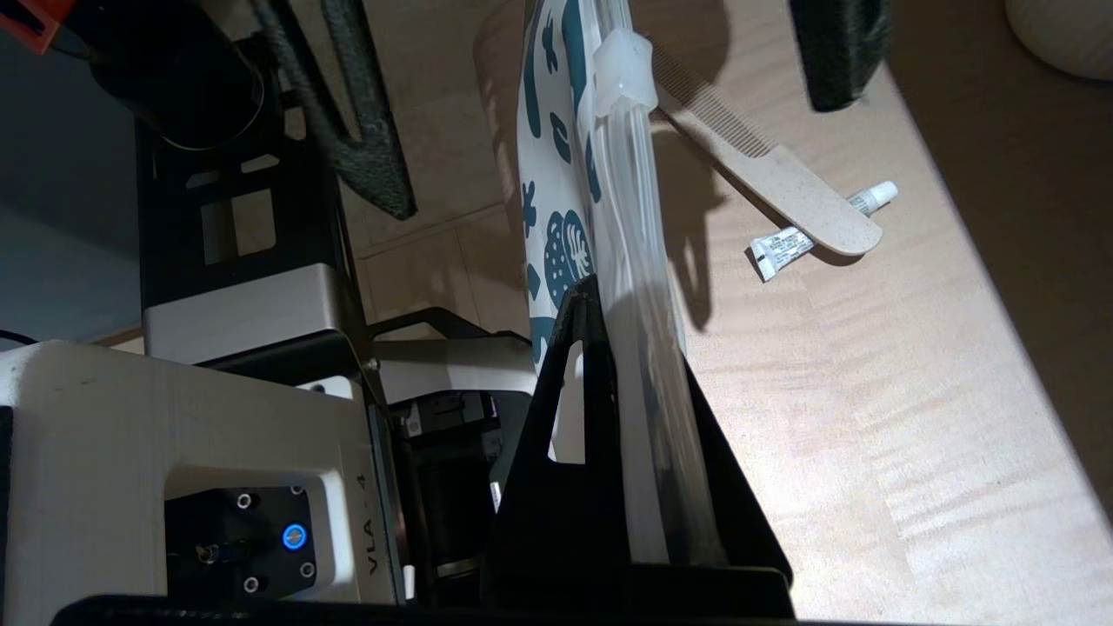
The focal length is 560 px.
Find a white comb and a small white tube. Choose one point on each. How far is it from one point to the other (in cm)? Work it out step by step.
White comb: pixel (765, 169), depth ~ 26.1 cm
Small white tube: pixel (784, 249), depth ~ 25.3 cm
Gap in the image plane ~ 3.8 cm
Depth gap = 26.1 - 25.3 = 0.8 cm
Straight-line distance = sqrt(gap in the image plane**2 + depth gap**2) = sqrt(3.8**2 + 0.8**2) = 3.9 cm
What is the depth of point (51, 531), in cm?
14.8
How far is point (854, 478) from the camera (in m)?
0.233
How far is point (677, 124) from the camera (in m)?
0.284
